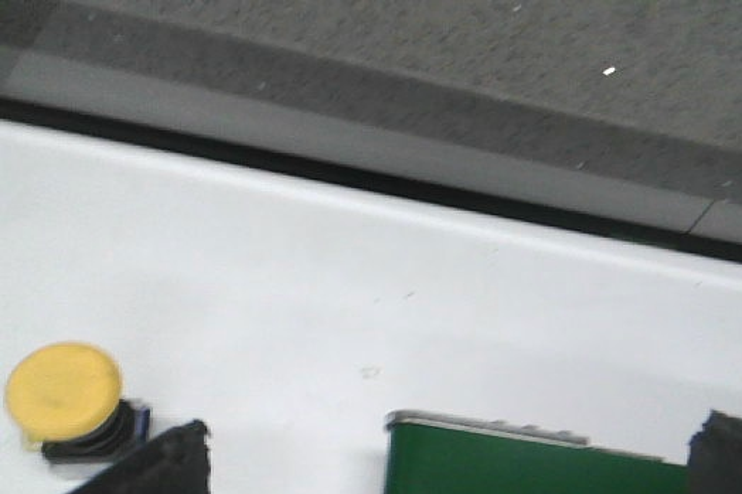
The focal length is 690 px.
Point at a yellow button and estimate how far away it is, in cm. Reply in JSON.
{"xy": [64, 388], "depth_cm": 24.6}
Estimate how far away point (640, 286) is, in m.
0.408
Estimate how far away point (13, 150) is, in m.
0.374
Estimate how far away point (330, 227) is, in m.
0.388
